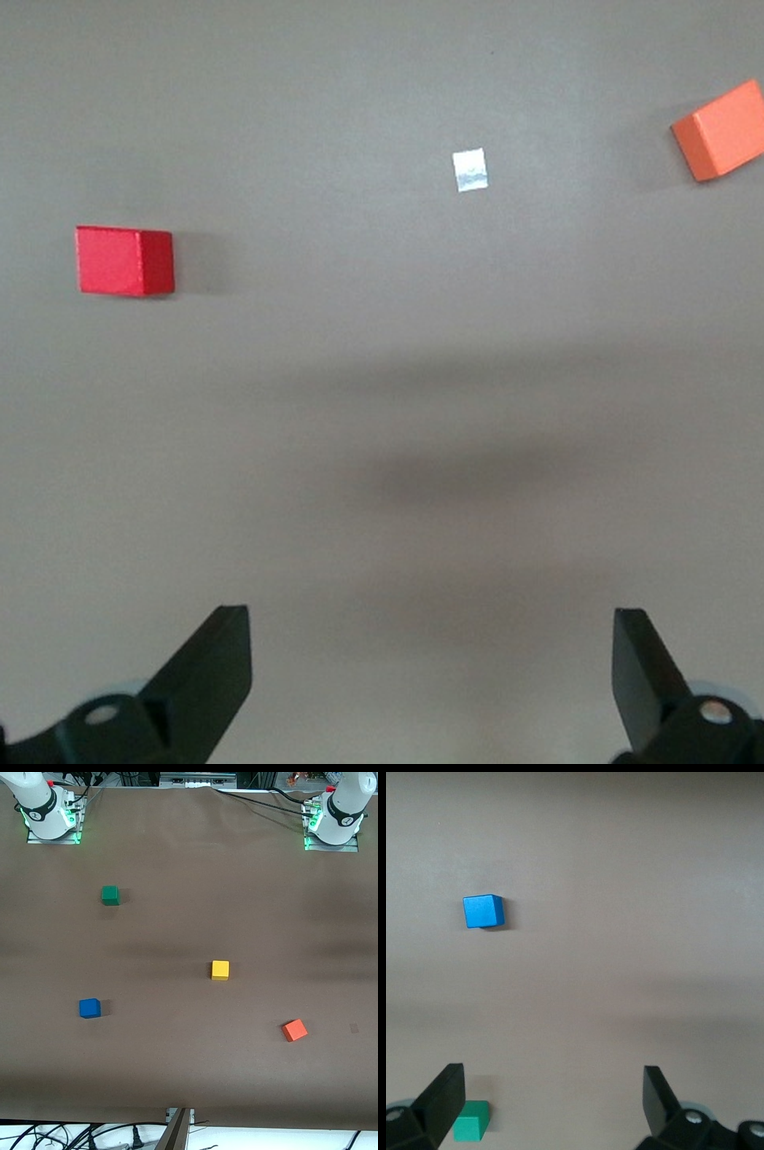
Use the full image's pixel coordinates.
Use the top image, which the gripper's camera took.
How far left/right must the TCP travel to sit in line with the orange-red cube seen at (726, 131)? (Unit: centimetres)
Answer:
right: 19.2 centimetres
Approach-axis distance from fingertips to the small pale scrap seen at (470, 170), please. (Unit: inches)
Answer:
around 13.5 inches
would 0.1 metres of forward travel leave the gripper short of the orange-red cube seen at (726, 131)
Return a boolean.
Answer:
true
